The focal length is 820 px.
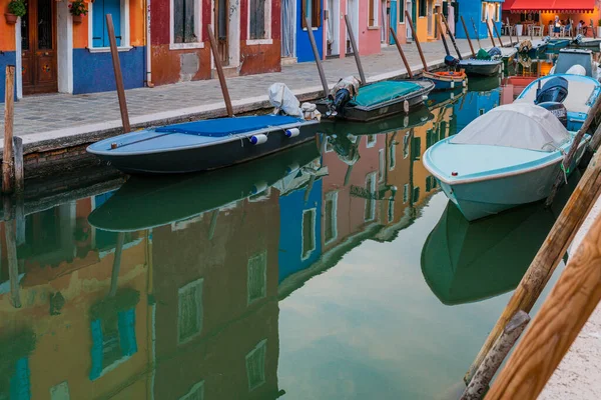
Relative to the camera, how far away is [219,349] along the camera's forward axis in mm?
5551

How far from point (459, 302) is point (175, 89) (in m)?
9.69

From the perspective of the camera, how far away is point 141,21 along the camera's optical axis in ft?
48.9

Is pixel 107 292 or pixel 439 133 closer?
pixel 107 292

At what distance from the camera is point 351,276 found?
7.16 m

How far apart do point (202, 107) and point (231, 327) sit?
23.8 feet

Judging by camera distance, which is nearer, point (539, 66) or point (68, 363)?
point (68, 363)

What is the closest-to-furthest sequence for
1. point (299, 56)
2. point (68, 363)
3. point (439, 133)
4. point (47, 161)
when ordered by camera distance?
1. point (68, 363)
2. point (47, 161)
3. point (439, 133)
4. point (299, 56)

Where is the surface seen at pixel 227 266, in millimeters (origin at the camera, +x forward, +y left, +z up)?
(7301, 646, -593)

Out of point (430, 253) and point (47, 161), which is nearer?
point (430, 253)

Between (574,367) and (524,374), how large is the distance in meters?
2.14

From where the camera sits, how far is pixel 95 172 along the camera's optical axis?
10.4m

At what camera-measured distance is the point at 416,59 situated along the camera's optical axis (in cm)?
2620

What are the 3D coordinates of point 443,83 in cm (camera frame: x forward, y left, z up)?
(2061, -359, 293)

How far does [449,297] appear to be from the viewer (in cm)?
665

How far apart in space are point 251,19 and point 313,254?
1170 centimetres

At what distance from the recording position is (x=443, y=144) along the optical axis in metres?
9.17

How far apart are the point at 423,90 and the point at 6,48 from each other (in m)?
8.43

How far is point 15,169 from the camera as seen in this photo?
9.00 m

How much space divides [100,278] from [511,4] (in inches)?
1803

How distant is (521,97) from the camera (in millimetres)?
13320

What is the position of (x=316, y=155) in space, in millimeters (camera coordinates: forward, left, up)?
(12523, -237, 680)

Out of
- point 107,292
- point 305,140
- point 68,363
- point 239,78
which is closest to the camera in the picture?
point 68,363
